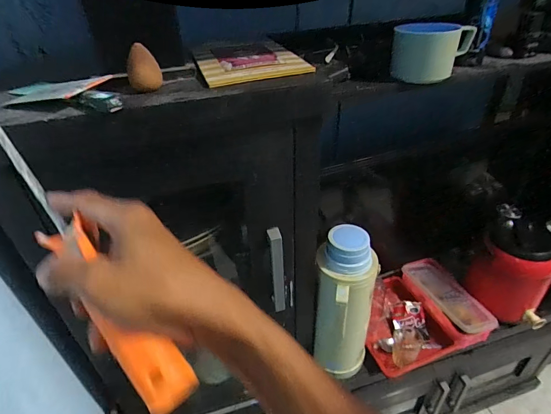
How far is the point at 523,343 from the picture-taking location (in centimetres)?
106.4

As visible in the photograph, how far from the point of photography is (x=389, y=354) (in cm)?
87.7

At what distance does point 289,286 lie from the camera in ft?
2.180

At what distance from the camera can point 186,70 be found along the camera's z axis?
48.8cm

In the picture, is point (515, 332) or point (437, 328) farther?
point (515, 332)

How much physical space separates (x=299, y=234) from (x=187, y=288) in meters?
0.422

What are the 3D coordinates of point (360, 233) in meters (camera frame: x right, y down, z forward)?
(0.165, 0.051, 0.671)

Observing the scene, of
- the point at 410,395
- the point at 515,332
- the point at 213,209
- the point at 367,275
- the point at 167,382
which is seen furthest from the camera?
the point at 410,395

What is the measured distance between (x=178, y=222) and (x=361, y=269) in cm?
35.8

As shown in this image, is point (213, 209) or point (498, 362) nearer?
point (213, 209)

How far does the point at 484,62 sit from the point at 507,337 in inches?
33.22

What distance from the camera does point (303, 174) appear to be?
0.536 metres

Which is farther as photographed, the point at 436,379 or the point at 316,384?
the point at 436,379

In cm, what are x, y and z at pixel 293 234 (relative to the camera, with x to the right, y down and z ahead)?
(3.1, 4.6, 59.1)

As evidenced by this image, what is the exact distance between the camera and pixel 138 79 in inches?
17.18

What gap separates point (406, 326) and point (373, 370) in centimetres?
15.2

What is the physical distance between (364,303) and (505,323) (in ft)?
1.988

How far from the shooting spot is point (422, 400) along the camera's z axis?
3.640ft

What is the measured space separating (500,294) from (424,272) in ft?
0.692

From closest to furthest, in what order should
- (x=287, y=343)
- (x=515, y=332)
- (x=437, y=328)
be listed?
(x=287, y=343), (x=437, y=328), (x=515, y=332)

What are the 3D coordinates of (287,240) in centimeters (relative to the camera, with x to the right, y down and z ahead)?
(2.0, 5.6, 58.6)

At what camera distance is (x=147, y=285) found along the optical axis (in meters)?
0.185

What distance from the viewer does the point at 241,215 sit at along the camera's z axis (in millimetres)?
545
